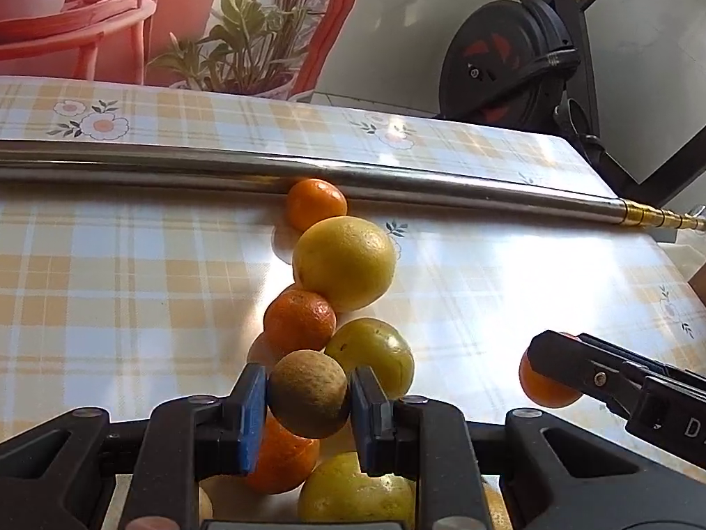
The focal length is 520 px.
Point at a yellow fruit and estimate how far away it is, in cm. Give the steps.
Pixel: (343, 257)
Endpoints: (304, 232), (386, 290)
Size in pixels = sqrt((386 - 304)**2 + (290 - 232)**2) = 100 px
True size ~ 5.6 cm
Depth = focal length * true size / size in pixels = 520 * 5.6 / 100 = 29.1 cm
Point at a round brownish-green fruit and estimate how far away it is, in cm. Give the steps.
Pixel: (309, 402)
Endpoints: (308, 350), (308, 438)
Size in pixels = 438 - 350 = 88 px
True size ~ 2.4 cm
Depth = focal length * true size / size in pixels = 520 * 2.4 / 88 = 14.2 cm
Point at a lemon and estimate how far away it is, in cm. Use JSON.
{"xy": [336, 490], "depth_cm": 19.4}
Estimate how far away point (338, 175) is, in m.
0.372
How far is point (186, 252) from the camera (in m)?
0.311
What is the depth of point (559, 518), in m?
0.059
